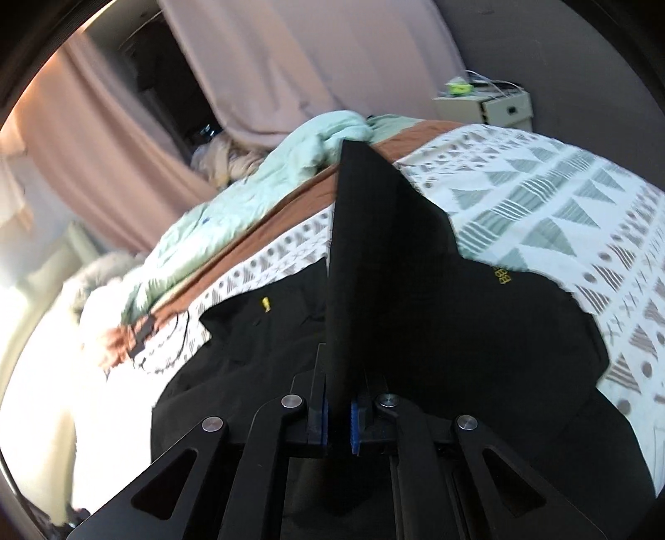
The camera is separated from the spot at 501,214 by twelve inches.
From the camera's viewpoint, the closer of the spot at 227,292 and the spot at 201,251 is the spot at 227,292.
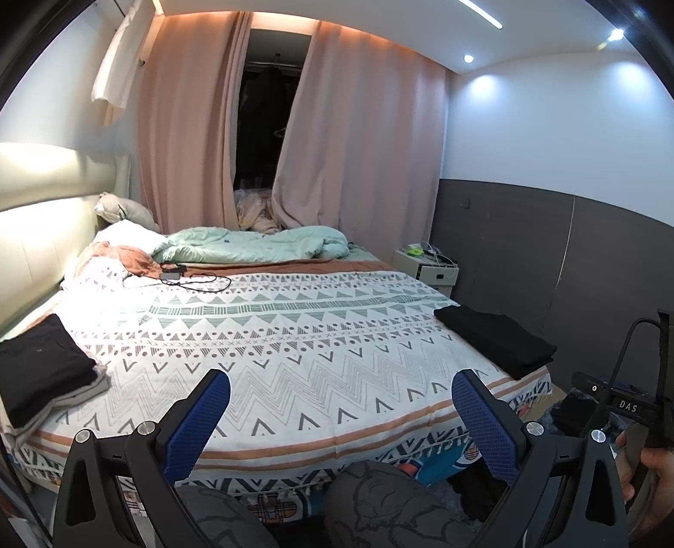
The camera is separated from the spot at 343,344 by twenty-six inches.
From the camera's viewpoint, the closer of the spot at 334,322 and the spot at 395,273 is the spot at 334,322.
